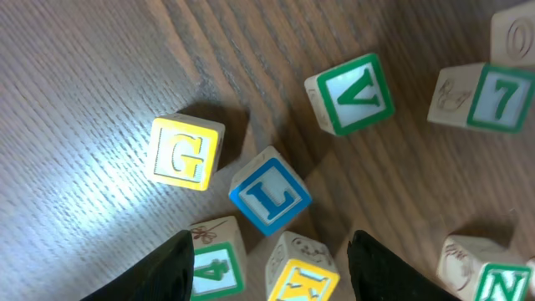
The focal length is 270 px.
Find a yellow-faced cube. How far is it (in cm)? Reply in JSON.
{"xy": [302, 272], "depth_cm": 14.2}
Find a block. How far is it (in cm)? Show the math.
Location: (270, 196)
Edge pixels: (244, 213), (293, 170)
Span in pixels = √((293 - 244)² + (213 - 170)²) = 65 px
Actual span ≈ 3.2 cm
Depth = focal length · actual span / span in pixels = 270 · 3.2 / 65 = 13.3 cm
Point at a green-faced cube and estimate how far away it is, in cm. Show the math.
Location: (348, 92)
Edge pixels: (338, 65), (363, 127)
Span in pixels = √((363 - 338)² + (127 - 65)²) = 67 px
Actual span ≈ 3.1 cm
Depth = focal length · actual span / span in pixels = 270 · 3.1 / 67 = 12.5 cm
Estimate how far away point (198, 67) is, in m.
0.15
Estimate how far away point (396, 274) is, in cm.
6.4
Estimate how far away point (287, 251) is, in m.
0.15
